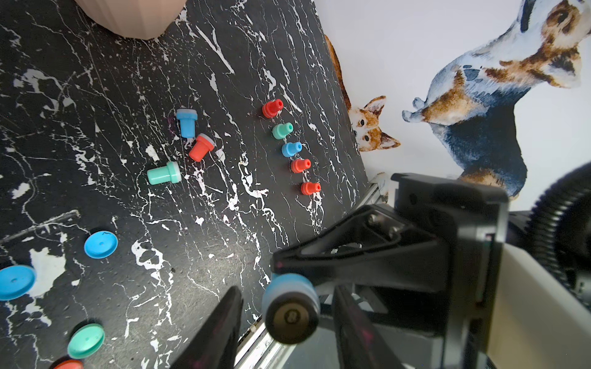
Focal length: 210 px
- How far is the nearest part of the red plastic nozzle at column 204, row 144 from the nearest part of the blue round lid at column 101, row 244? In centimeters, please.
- 11.9 cm.
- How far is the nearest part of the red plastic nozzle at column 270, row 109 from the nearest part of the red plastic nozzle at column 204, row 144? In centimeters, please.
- 12.9 cm.
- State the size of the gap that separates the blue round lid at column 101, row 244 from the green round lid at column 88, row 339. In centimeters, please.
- 6.1 cm.
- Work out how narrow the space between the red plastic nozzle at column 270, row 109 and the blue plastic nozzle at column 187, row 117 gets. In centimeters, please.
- 13.3 cm.
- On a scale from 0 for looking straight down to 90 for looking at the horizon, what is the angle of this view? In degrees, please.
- 44 degrees.
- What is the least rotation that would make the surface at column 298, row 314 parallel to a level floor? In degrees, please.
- 46 degrees.
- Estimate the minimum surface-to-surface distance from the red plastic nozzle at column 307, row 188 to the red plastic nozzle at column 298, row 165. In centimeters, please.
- 2.7 cm.
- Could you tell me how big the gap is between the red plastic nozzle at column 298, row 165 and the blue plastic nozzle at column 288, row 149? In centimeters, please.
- 1.4 cm.
